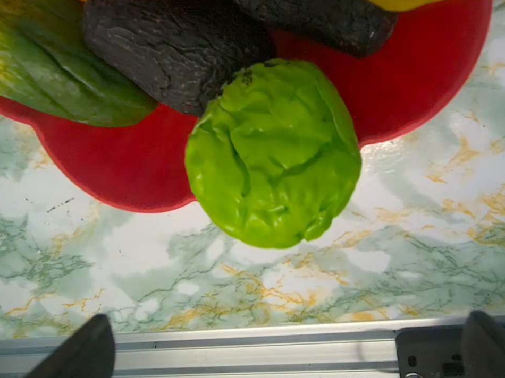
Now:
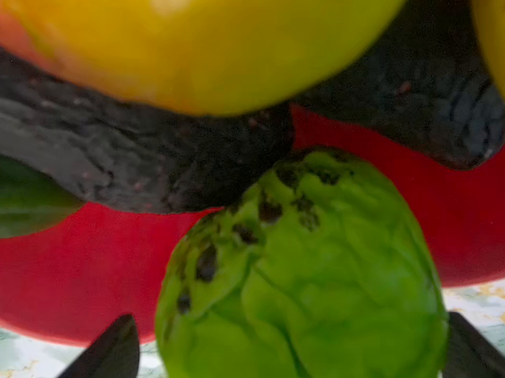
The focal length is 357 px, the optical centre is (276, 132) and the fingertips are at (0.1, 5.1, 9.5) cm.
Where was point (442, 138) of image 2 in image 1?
[339, 24]
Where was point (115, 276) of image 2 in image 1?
[165, 168]
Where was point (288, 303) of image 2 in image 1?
[232, 121]
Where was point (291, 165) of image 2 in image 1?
[256, 63]
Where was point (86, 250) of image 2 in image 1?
[151, 146]
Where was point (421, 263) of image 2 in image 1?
[318, 105]
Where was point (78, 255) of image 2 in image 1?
[145, 151]
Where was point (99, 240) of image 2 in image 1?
[159, 137]
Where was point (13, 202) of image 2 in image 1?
[115, 94]
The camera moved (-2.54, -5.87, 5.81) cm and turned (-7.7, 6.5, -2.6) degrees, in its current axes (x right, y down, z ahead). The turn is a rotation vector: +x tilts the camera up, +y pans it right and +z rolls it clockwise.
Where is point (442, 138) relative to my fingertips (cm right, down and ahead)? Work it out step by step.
In image 1: (339, 24)
Lens distortion: small, but non-square pixels can throw off triangulation
Depth ≈ 8.1 cm
Right of the camera = (x − centre x) × depth ÷ focal length = (442 − 276) × 8.1 ÷ 357 = 3.8 cm
Down from the camera = (y − centre y) × depth ÷ focal length = (138 − 132) × 8.1 ÷ 357 = 0.1 cm
From the fingertips = (right, down, depth) − fingertips = (3.8, 0.1, 8.1) − (0.1, 5.1, 9.5) = (3.7, -5.0, -1.4) cm
Between the fingers? no
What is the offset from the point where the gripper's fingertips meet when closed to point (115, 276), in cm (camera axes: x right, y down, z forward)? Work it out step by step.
In image 1: (165, 168)
Lens distortion: small
Without the rotation = (165, 168) rotated by (7.7, -6.5, 2.6) degrees = (119, 114)
Disparity in y = 114 − 276 = -162 px
Pixels from centre = 114 − 132 = -18 px
Depth = (focal length × move down − pixels from centre × move ahead) ÷ disparity = (357 × (-5.87) − (-18) × 5.81) ÷ (-162) = (-2095.59 − (-104.58)) ÷ (-162) = -1991.01 ÷ (-162) = 12.3 cm
Right of the camera ≈ -5.6 cm
Down from the camera ≈ 4.7 cm
From the fingertips = (right, down, depth) − fingertips = (-5.6, 4.7, 12.3) − (0.1, 5.1, 9.5) = (-5.7, -0.4, 2.8) cm
Between the fingers? no
